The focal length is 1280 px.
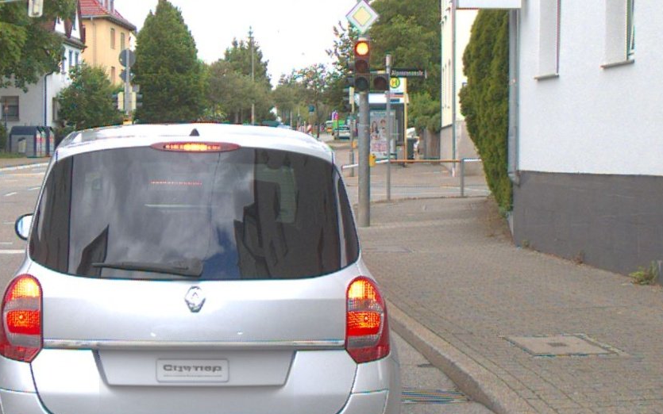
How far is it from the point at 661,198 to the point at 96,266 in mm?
8750

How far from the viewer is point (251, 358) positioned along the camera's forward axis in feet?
15.6

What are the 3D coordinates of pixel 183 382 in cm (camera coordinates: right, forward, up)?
(-54, 470, -61)

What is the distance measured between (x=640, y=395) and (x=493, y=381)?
864 mm

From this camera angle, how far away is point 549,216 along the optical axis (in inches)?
629

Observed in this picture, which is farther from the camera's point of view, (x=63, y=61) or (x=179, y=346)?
(x=63, y=61)

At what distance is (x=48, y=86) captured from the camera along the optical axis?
77.6 metres

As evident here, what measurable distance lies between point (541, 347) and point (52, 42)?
6174 centimetres

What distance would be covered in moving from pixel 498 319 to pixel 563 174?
5.14 meters

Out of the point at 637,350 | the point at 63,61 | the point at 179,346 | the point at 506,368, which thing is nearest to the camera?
the point at 179,346

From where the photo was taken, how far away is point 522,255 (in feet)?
50.6

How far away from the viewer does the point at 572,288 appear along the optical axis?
12.3 m

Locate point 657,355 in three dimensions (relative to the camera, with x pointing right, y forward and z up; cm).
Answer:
(212, 870, -92)

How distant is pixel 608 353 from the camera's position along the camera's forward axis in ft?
28.8

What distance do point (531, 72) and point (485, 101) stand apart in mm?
1848

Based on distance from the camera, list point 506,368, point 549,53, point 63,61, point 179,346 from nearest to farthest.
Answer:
point 179,346
point 506,368
point 549,53
point 63,61

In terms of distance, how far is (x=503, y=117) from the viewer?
17277 millimetres

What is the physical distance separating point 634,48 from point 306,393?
378 inches

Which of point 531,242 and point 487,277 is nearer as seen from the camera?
point 487,277

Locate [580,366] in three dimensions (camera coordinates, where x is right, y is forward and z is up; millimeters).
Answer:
(1551, 8328, -950)

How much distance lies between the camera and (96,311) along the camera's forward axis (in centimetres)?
472

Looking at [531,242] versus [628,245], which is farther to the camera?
[531,242]

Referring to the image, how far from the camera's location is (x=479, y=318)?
413 inches
